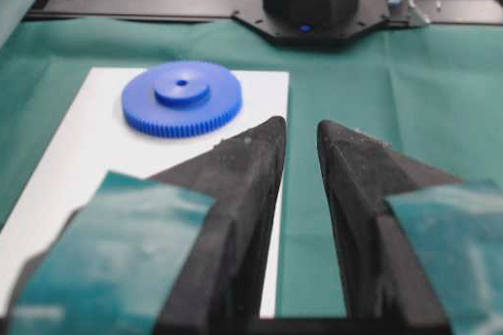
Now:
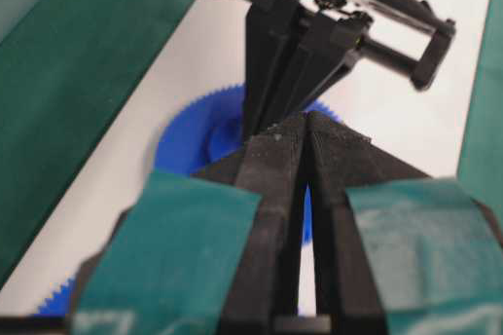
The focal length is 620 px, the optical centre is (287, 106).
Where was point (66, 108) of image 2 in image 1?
out of view
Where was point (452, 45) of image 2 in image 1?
hidden
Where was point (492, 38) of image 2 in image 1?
[291, 207]
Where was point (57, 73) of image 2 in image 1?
out of view
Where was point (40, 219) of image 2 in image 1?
out of view
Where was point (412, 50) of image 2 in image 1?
hidden
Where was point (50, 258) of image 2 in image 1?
out of view
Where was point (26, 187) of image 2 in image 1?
out of view
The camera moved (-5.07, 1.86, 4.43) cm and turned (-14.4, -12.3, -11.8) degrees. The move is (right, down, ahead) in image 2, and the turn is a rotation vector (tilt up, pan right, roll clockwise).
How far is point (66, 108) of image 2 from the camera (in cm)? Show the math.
Same point in image 1: out of view, so can't triangulate
Depth by eye ≈ 45.8 cm
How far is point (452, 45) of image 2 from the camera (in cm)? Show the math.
Same point in image 1: hidden, so can't triangulate
Depth by eye ≈ 51.0 cm
